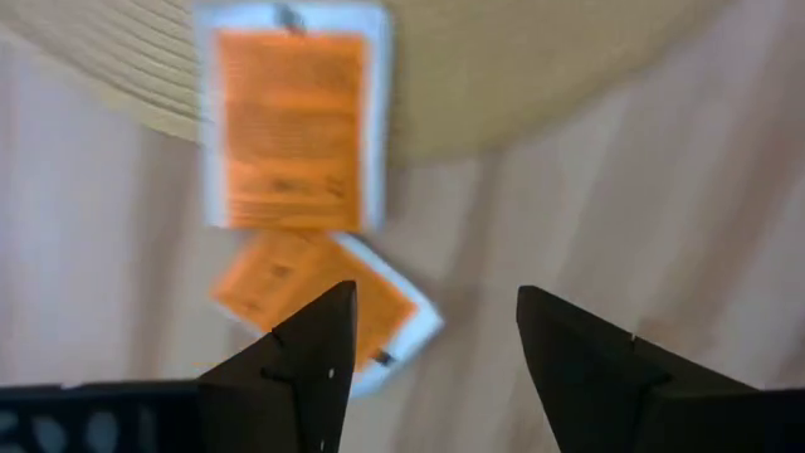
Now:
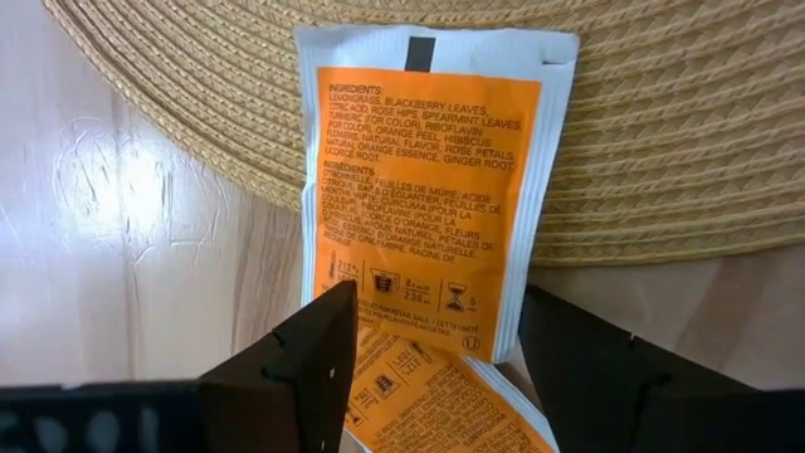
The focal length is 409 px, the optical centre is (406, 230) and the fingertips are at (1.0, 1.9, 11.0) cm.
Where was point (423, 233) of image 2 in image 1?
[304, 146]
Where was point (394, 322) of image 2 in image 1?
[286, 216]
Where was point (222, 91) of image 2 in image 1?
[118, 40]
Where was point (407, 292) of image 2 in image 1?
[296, 189]
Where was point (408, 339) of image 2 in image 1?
[297, 229]
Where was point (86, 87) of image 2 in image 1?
out of view
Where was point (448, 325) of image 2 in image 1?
[327, 209]
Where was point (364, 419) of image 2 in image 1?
[265, 307]
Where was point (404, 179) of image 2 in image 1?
[287, 110]
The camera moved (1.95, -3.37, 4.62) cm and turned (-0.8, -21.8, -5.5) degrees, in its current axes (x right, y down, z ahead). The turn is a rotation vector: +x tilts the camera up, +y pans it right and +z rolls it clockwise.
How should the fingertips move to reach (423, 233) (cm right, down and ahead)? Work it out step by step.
In image 1: (304, 146)
Lens distortion: small
Corrected for the turn = (304, 146) rotated by (0.8, 21.8, 5.5) degrees = (470, 140)
Parallax in y = 140 - 233 = -93 px
Pixels from centre = 140 - 230 = -90 px
Depth = (focal length * move down - pixels from centre * move ahead) / parallax = (409 * (-3.37) - (-90) * 4.62) / (-93) = (-1378.33 - (-415.8)) / (-93) = -962.53 / (-93) = 10.3 cm
Right of the camera = (x - centre x) * depth / focal length = (423 - 406) * 10.3 / 409 = 0.4 cm
Down from the camera = (y - centre y) * depth / focal length = (233 - 230) * 10.3 / 409 = 0.1 cm
Offset = (right, down, depth) - fingertips = (0.4, 0.1, 10.3) - (1.0, 1.9, 11.0) = (-0.6, -1.8, -0.7) cm
Between the fingers? no
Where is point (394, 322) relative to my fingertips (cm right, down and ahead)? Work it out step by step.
In image 1: (286, 216)
Lens distortion: small
Corrected for the turn = (286, 216) rotated by (0.8, 21.8, 5.5) degrees = (447, 207)
Parallax in y = 207 - 322 = -115 px
Pixels from centre = 207 - 230 = -23 px
Depth = (focal length * move down - pixels from centre * move ahead) / parallax = (409 * (-3.37) - (-23) * 4.62) / (-115) = (-1378.33 - (-106.26)) / (-115) = -1272.07 / (-115) = 11.1 cm
Right of the camera = (x - centre x) * depth / focal length = (394 - 406) * 11.1 / 409 = -0.3 cm
Down from the camera = (y - centre y) * depth / focal length = (322 - 230) * 11.1 / 409 = 2.5 cm
Offset = (right, down, depth) - fingertips = (-0.3, 2.5, 11.1) - (1.0, 1.9, 11.0) = (-1.3, 0.6, 0.1) cm
Between the fingers? yes
